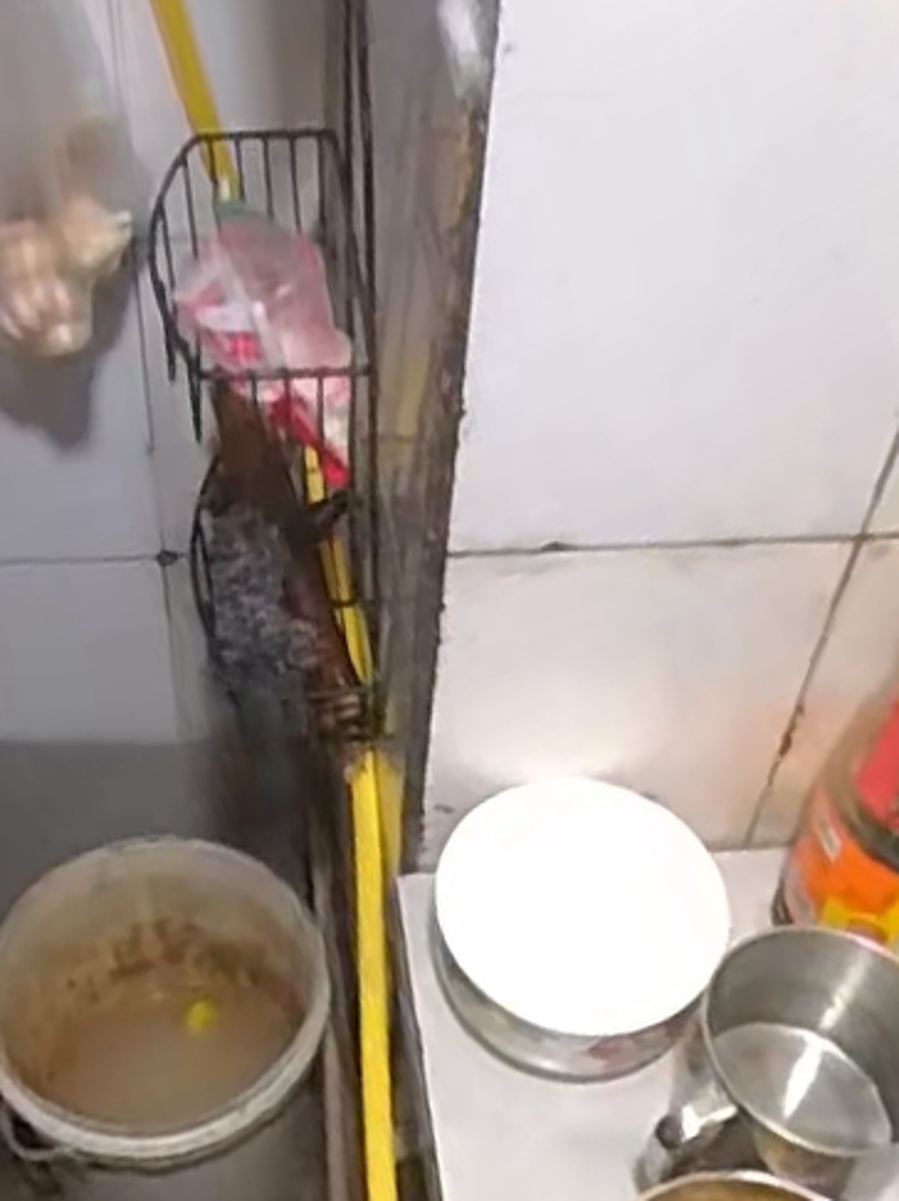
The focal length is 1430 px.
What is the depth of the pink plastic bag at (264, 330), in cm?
68.9
